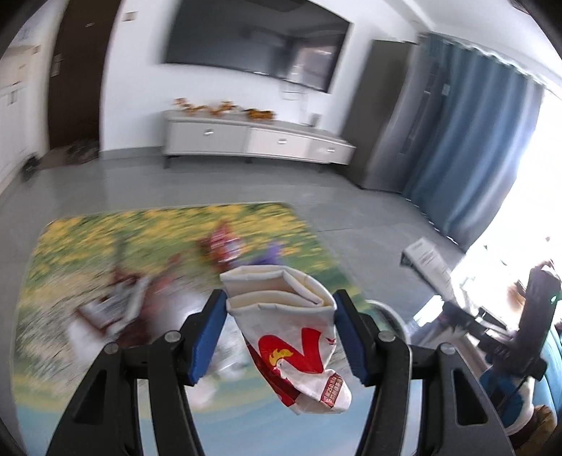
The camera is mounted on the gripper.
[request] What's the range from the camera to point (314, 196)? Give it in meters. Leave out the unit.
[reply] 1.732
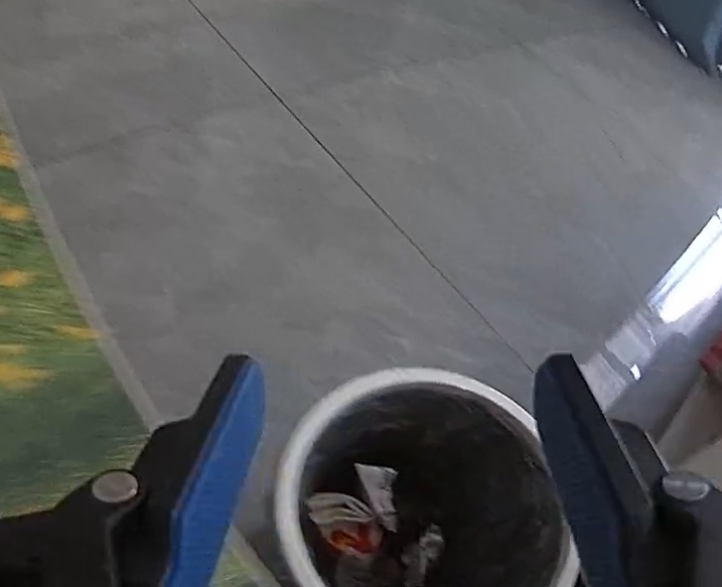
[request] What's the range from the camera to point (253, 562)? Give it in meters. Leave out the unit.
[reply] 0.207
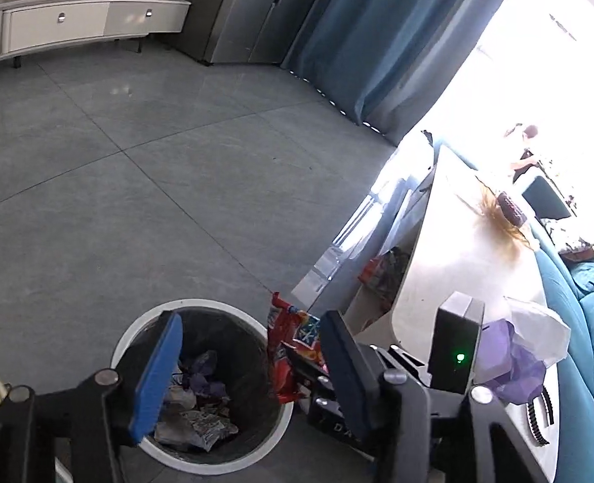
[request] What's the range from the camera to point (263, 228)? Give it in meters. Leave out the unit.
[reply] 0.989
